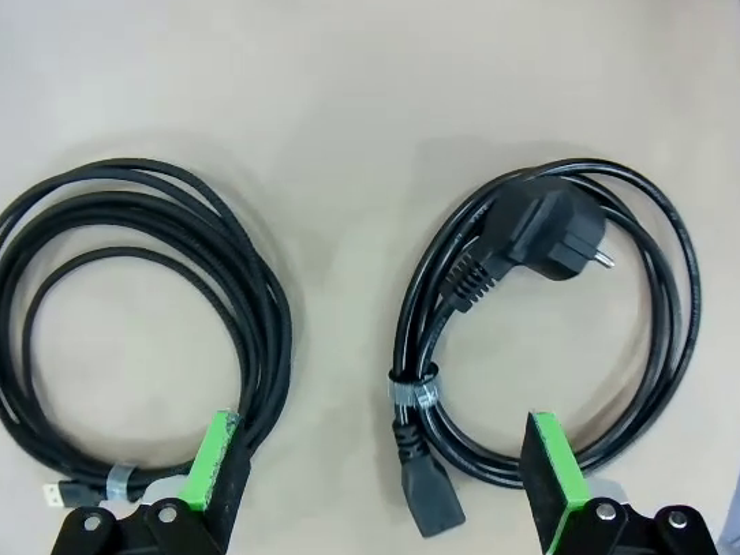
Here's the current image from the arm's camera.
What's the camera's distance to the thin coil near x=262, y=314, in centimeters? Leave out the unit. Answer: 19.0
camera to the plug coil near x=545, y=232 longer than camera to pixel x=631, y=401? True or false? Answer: false
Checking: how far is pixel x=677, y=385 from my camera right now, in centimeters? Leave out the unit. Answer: 21.6
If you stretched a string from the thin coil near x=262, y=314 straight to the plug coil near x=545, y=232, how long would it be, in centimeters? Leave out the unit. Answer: 11.1
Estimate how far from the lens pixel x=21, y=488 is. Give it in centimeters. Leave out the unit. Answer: 20.8
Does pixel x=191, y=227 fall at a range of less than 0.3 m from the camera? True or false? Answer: true
